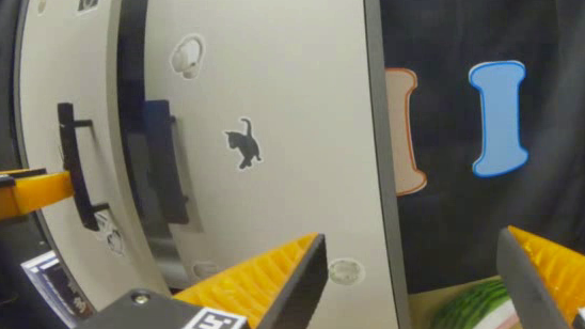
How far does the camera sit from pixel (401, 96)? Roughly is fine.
I'd say 0.68 meters.
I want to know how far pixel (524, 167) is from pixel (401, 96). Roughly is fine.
It's about 0.36 meters.
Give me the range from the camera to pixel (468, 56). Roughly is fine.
I'd say 0.62 meters.
